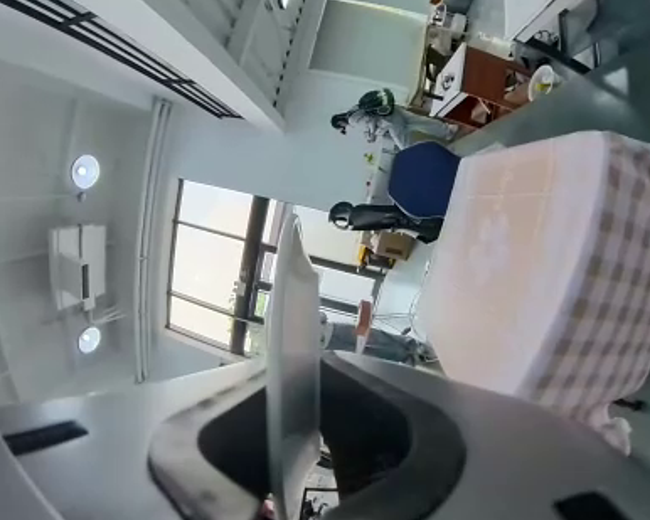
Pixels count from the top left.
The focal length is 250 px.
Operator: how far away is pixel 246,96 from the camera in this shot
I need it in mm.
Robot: It's 2264 millimetres away.
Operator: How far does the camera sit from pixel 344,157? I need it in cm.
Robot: 383.0 centimetres from the camera.
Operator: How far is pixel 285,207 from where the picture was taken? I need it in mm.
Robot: Around 4397 millimetres.
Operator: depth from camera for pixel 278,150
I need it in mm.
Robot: Maybe 3896 millimetres.
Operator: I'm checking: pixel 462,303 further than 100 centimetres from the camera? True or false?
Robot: False
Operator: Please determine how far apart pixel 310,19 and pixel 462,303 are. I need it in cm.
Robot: Approximately 503.9 centimetres.
